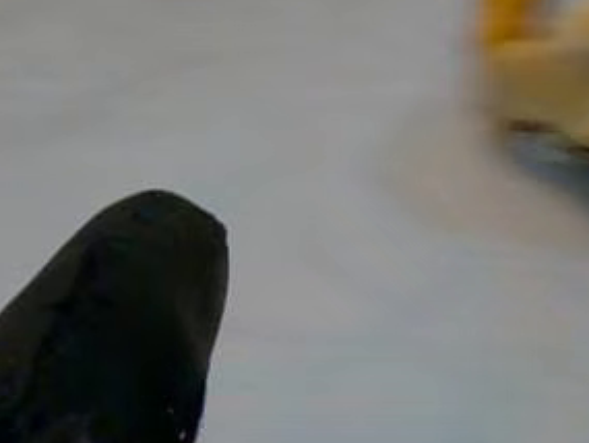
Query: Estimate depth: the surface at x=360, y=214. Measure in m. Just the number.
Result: 0.374
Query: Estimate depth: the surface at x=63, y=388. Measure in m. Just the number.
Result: 0.070
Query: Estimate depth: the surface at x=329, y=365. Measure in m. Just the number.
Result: 0.318
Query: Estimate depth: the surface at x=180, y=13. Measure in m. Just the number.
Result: 0.584
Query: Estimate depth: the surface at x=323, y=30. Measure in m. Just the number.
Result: 0.515
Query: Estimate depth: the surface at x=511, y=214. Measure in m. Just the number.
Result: 0.345
